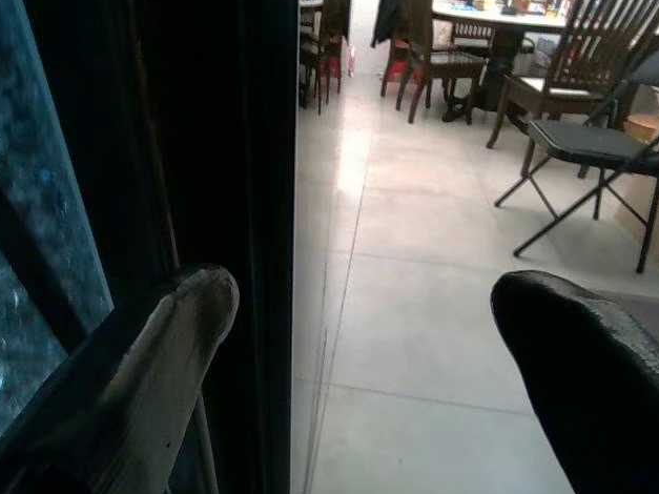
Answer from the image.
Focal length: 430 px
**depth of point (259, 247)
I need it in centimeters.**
17.7 cm.

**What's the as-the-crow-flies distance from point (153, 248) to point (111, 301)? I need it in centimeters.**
Around 4.3 cm.

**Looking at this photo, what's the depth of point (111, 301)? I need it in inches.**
It's about 6.7 in away.

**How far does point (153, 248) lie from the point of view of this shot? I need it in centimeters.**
Point (153, 248) sits about 14.4 cm away.

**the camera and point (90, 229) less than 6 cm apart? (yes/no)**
no

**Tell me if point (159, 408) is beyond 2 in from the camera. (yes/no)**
yes

